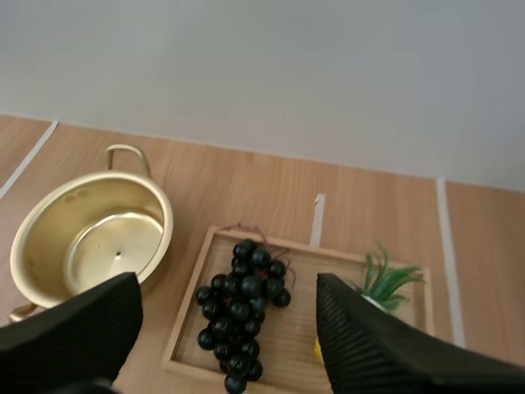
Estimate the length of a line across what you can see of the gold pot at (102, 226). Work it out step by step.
Actual size ≈ 16.5 cm
Edge pixels: (11, 249), (168, 201)
Size in the image = √((168 − 11)² + (249 − 201)²) = 164 px
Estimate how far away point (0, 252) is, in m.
0.400
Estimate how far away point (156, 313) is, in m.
0.357
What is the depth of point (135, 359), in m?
0.331
